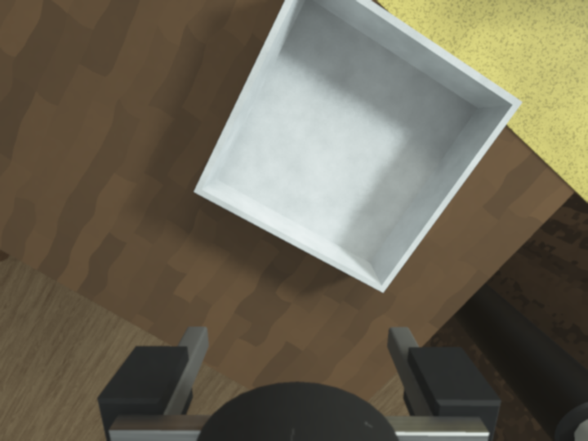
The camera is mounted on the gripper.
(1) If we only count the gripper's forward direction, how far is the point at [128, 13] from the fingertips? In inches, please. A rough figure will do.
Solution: 7 in.
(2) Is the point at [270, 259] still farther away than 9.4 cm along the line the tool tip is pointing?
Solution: Yes.
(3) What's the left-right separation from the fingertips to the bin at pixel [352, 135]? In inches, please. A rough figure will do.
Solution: 2 in to the right.
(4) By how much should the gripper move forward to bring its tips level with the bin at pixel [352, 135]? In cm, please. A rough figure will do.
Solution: 18 cm.
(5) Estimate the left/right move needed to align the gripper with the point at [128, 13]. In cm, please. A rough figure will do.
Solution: 14 cm to the left.
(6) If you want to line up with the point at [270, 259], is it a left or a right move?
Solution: Left.
